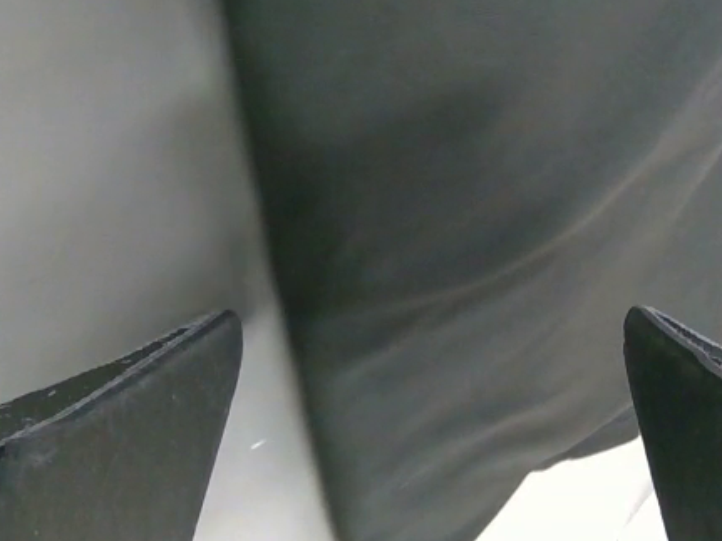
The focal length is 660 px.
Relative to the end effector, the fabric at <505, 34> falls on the right.
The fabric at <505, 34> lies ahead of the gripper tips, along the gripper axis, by 4.6 centimeters.
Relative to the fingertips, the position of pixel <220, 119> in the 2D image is higher.
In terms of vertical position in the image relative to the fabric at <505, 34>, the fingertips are further down.
